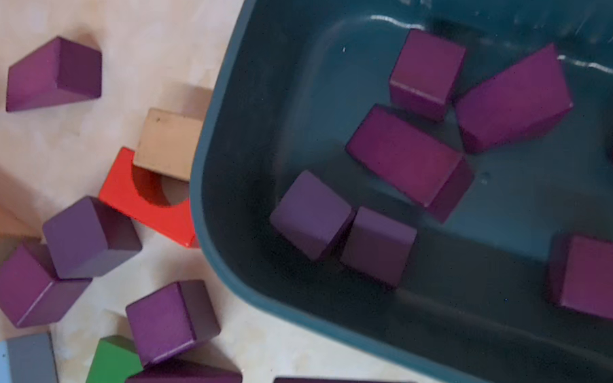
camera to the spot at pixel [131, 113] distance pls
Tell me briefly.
27.8 centimeters or so.

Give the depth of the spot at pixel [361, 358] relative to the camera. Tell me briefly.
That's 23.1 centimeters.

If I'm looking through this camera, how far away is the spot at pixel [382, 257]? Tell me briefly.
Roughly 21.7 centimeters.

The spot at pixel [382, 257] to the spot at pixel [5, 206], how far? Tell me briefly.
That's roughly 22.8 centimeters.

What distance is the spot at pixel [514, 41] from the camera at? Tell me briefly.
It's roughly 22.8 centimeters from the lens.

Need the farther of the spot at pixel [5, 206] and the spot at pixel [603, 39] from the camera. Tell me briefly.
the spot at pixel [5, 206]

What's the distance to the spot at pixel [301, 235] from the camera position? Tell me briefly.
Estimated at 21.3 centimeters.

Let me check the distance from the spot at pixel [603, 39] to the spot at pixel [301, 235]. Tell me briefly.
The distance is about 16.8 centimeters.

